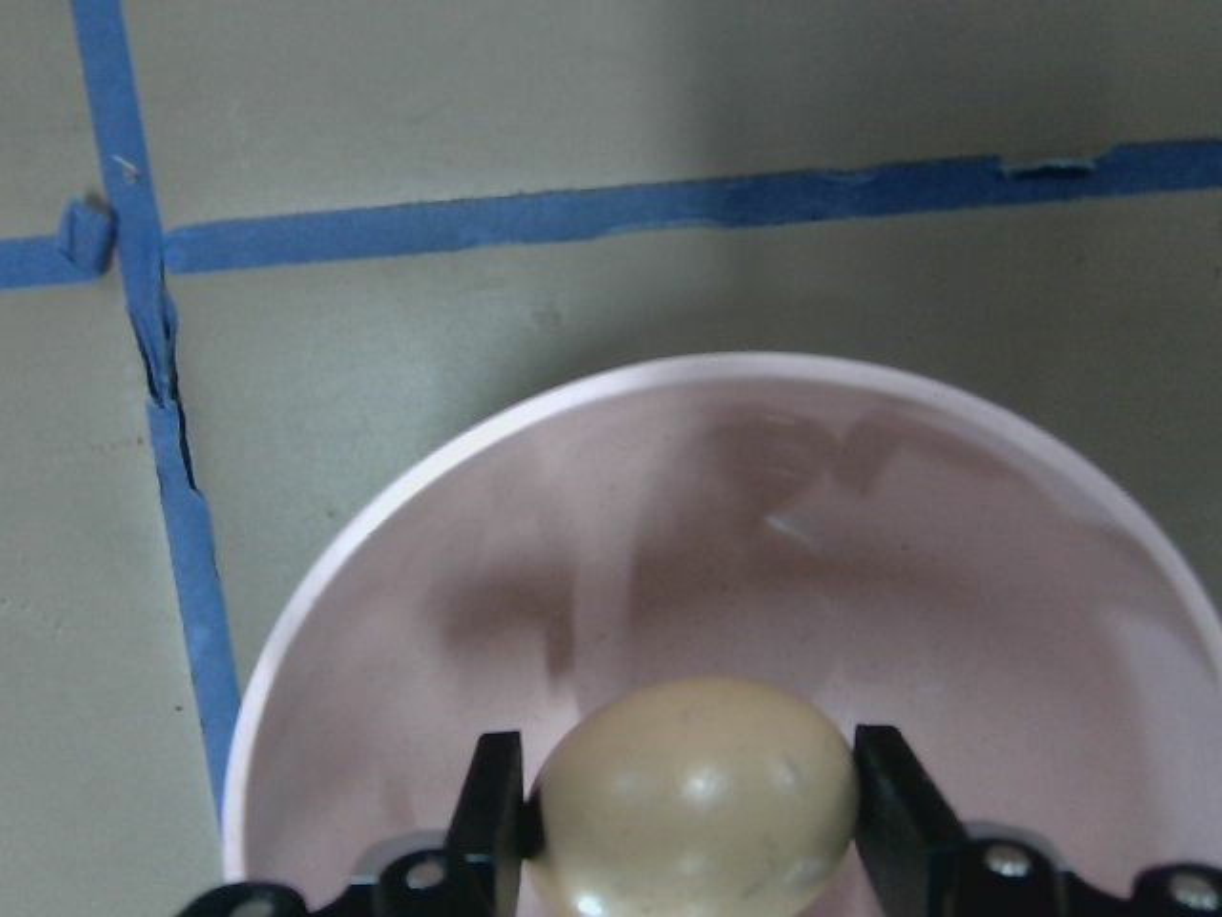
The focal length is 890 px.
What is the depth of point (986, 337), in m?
0.185
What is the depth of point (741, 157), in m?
0.178
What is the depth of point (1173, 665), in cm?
13.0
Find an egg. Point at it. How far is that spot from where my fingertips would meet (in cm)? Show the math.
Where the fingertips would meet: at (684, 779), depth ≈ 16.0 cm
Egg: at (697, 797), depth ≈ 13.7 cm
Forward = object depth − fingertip depth = 13.7 − 16.0 = -2.3 cm
Right of the fingertips ≈ 0.0 cm
Down from the fingertips ≈ -0.5 cm
Total distance = √(forward² + right² + down²) = √((-2.3)² + 0.0² + (-0.5)²) = 2.4 cm
